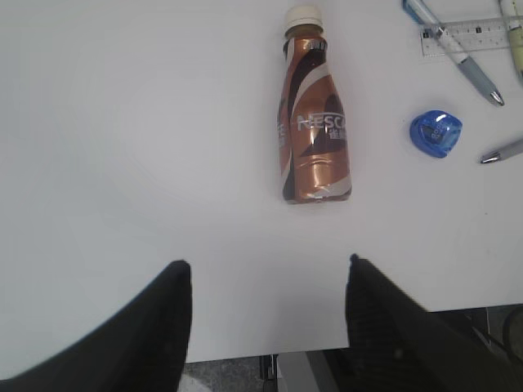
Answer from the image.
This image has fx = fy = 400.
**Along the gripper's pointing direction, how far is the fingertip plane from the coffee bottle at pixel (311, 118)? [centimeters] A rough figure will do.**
21

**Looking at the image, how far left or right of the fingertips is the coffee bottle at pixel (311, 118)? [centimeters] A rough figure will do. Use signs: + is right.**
4

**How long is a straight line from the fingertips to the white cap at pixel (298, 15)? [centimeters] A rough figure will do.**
27

